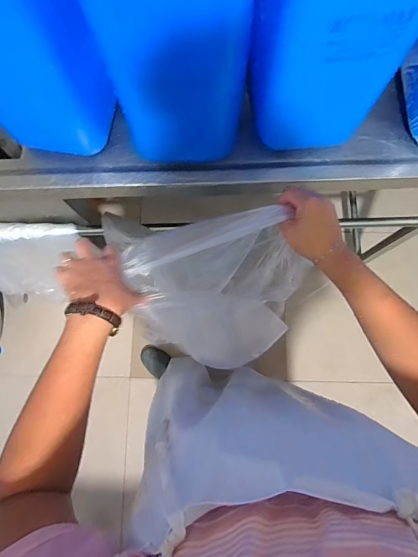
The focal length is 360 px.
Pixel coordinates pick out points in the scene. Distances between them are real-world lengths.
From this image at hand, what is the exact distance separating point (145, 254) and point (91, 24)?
27.1 cm

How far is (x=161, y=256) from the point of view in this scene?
52.2 cm

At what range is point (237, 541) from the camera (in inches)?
8.96

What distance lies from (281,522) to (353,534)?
4.4cm

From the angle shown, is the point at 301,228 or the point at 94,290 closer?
the point at 94,290

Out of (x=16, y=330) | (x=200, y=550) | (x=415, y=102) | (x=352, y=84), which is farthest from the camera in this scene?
(x=16, y=330)

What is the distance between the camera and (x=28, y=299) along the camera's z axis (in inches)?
58.41

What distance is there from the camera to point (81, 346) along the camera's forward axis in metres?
0.400

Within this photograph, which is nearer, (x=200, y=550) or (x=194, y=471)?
(x=200, y=550)

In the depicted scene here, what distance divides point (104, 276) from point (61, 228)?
0.547 metres

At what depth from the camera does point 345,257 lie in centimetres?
45.9

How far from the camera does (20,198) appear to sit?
843 mm

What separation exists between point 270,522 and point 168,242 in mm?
368

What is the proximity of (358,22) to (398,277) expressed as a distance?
3.686ft

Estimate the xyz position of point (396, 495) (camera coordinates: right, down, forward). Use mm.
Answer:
(128, 149, 247)

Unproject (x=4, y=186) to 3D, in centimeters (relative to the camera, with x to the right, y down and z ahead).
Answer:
(-34.9, -15.7, 61.9)

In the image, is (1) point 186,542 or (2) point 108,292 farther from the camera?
(2) point 108,292

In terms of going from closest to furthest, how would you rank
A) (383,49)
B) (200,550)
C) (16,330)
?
(200,550) < (383,49) < (16,330)

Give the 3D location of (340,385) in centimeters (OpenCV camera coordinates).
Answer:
(49.9, 40.5, 137.1)

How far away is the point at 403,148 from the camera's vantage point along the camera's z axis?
0.624m

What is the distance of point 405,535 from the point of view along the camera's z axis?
0.227 metres

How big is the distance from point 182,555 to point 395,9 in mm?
496

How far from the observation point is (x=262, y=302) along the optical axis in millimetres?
586
